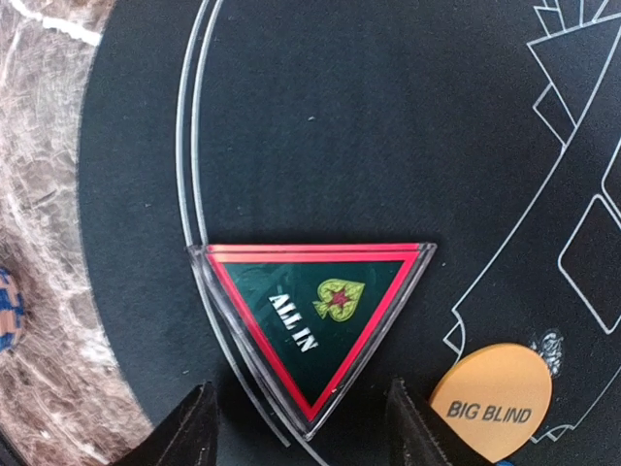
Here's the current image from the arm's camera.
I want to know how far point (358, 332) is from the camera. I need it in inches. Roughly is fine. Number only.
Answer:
4
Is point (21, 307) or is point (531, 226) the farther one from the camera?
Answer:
point (21, 307)
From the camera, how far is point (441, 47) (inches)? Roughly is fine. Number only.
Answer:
4
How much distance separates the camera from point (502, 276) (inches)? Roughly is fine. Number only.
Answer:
4
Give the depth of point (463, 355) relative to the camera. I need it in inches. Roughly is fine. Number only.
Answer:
4
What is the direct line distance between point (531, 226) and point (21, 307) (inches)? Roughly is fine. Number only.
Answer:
8
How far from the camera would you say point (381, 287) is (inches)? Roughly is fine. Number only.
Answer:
4
